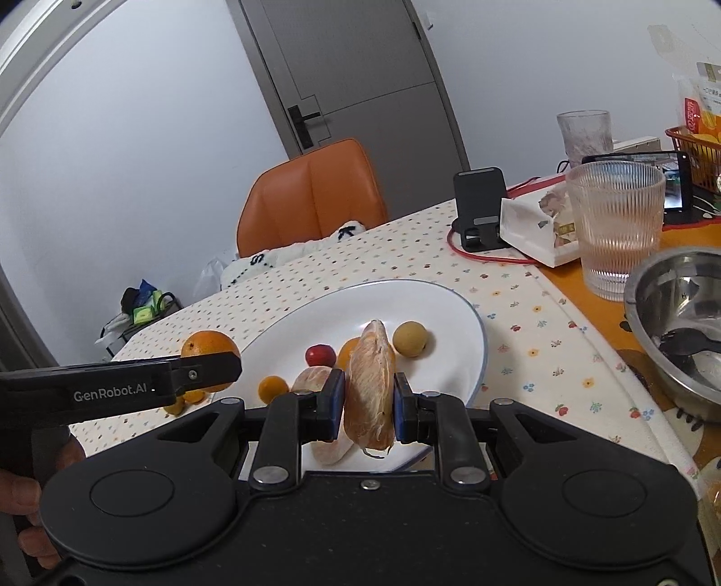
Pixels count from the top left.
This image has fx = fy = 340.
The width across the yellow-green round fruit at x=411, y=336 works out to 24 mm.
distance from the red cherry-like fruit at x=319, y=354 to the yellow-green round fruit at x=411, y=336 is roughly 75 mm
